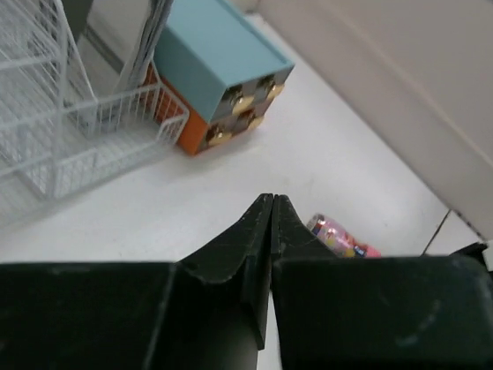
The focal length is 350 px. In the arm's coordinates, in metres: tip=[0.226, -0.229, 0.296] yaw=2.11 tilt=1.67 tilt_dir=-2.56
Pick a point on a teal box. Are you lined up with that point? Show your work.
Teal box: pixel (218, 61)
Where the gripper would land if it went straight down: (143, 368)
Error right in the image: about -0.022 m (measured parallel to the ground, though from here the point appears right of the landing spot)
Error up in the image: about 0.316 m
Image right, in the arm's axes = (cos(yaw), sin(yaw)) = (cos(2.11), sin(2.11)) = (-0.513, 0.858)
Image up, in the arm's axes = (-sin(yaw), cos(yaw)) = (-0.858, -0.513)
Move = error right * image right + error up * image up = -0.022 * (-0.513, 0.858) + 0.316 * (-0.858, -0.513) = (-0.260, -0.181) m
New position = tip + move = (0.226, -0.229) + (-0.260, -0.181) = (-0.034, -0.410) m
Length of the move = sqrt((-0.260)^2 + (-0.181)^2) = 0.317 m
Lined up (within 0.02 m)? 0.317 >= 0.02, so no
